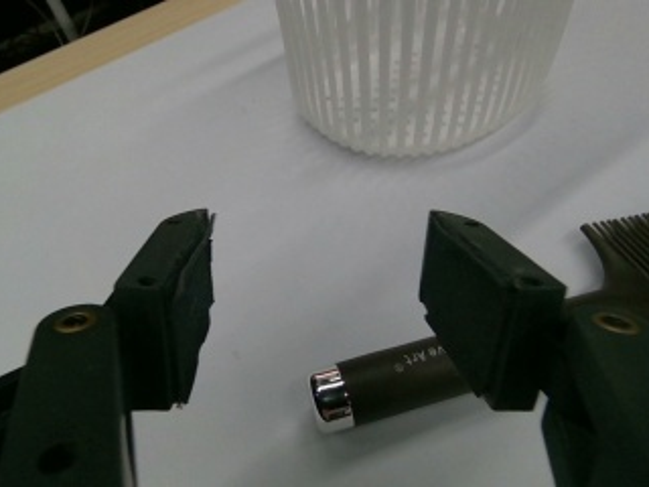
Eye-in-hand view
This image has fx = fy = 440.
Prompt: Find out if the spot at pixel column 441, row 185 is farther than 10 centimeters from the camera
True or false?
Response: True

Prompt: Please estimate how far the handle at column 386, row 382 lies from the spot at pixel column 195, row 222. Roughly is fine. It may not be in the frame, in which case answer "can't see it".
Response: Roughly 7 centimeters

